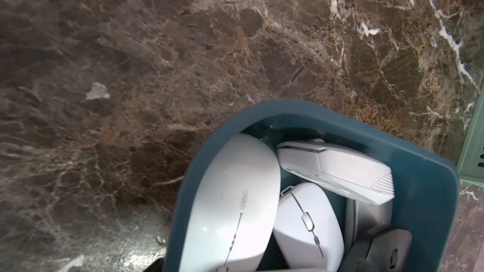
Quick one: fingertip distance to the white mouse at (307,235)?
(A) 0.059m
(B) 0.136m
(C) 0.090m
(A)
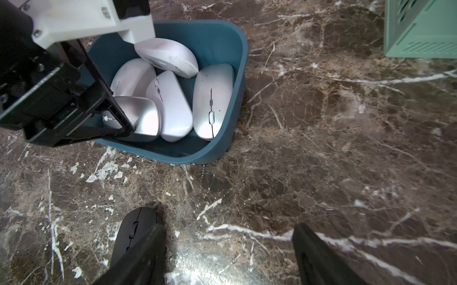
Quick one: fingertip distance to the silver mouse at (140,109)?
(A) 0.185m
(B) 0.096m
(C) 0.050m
(A)
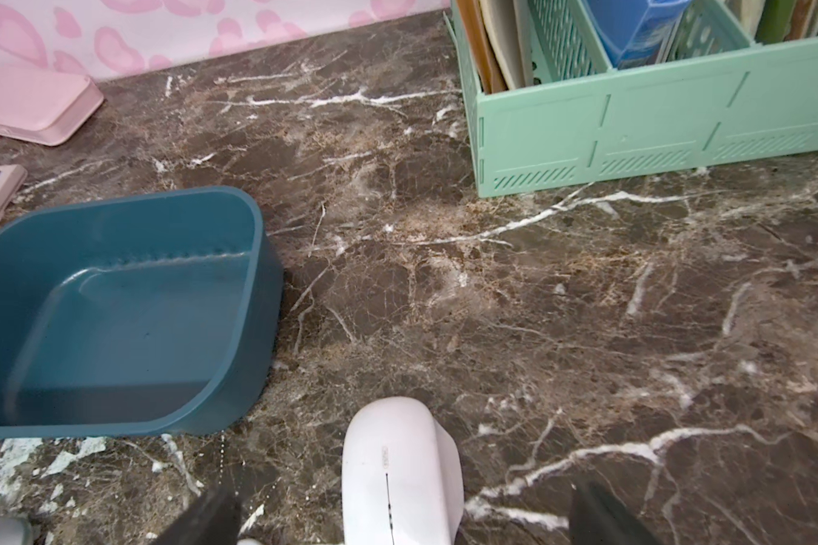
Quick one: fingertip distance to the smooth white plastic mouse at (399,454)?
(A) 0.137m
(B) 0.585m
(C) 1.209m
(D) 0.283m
(A)
